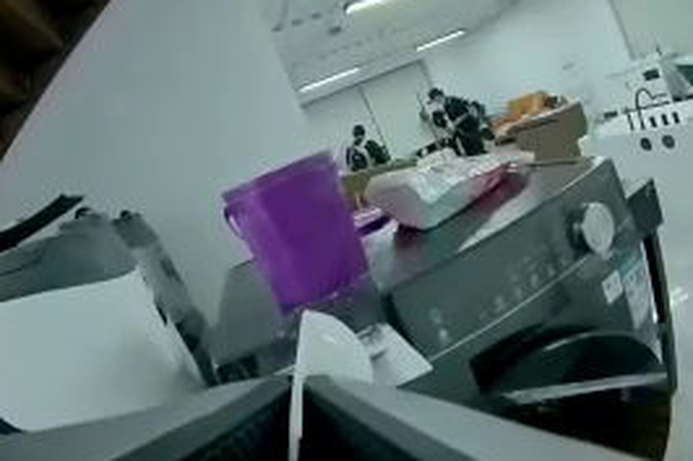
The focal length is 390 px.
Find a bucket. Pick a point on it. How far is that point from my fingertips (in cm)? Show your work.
Where the fingertips would meet: pixel (283, 371), depth ≈ 10.7 cm
Bucket: pixel (293, 214), depth ≈ 46.6 cm
Forward = object depth − fingertip depth = 46.6 − 10.7 = 35.9 cm
Right of the fingertips ≈ -1.1 cm
Down from the fingertips ≈ -1.9 cm
Straight-line distance = √(forward² + right² + down²) = √(35.9² + (-1.1)² + (-1.9)²) = 36.0 cm
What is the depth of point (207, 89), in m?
1.831
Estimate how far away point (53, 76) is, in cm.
158.5
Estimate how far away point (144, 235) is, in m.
1.343
